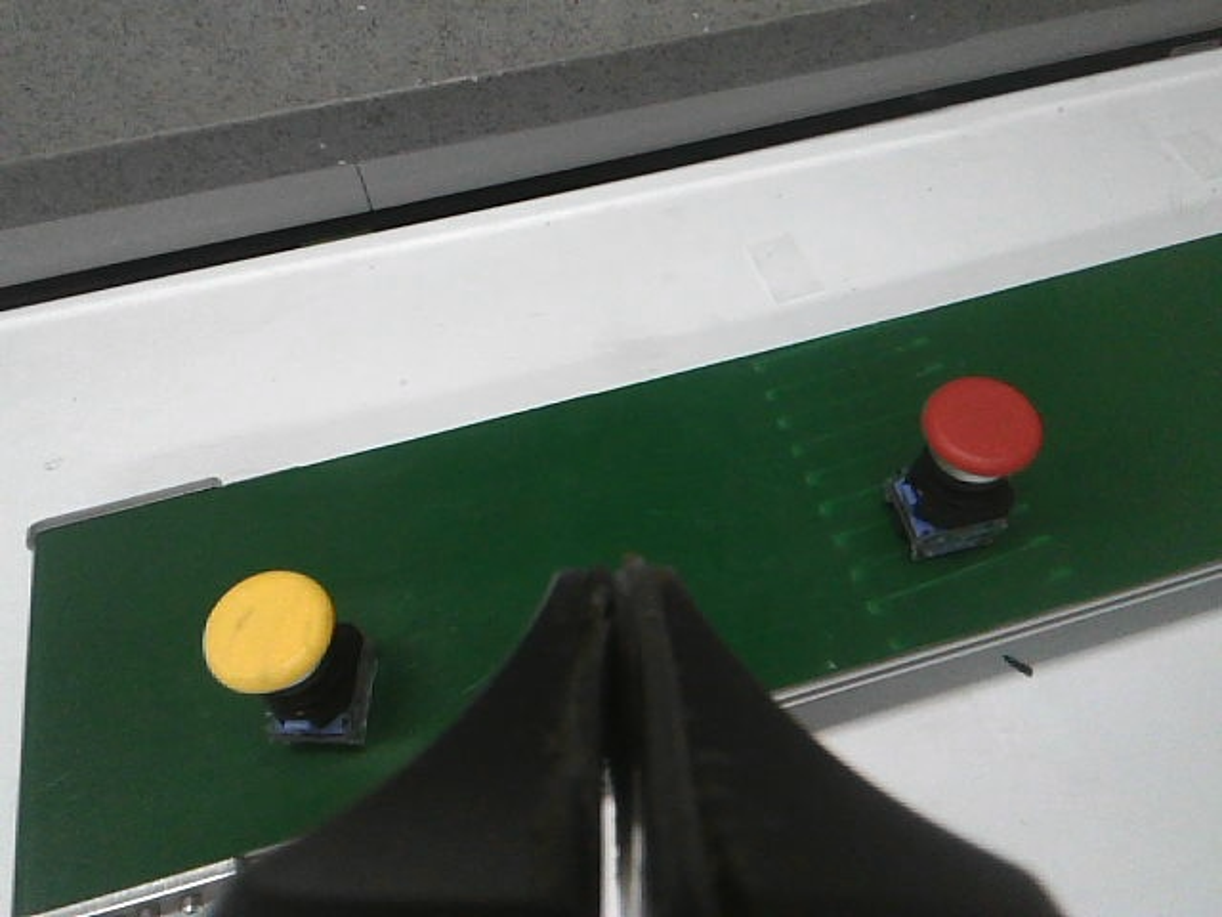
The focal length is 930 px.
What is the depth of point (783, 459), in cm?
39.0
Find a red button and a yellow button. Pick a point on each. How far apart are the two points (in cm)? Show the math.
Red button: at (972, 461), depth ≈ 31.7 cm
Yellow button: at (279, 652), depth ≈ 28.7 cm
Difference across the image ≈ 23.0 cm
Depth difference = 31.7 − 28.7 = 3.0 cm
Total distance = √(difference across the image² + depth difference²) = √(23.0² + 3.0²) = 23.2 cm
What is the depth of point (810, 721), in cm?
40.0
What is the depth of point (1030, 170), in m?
0.573
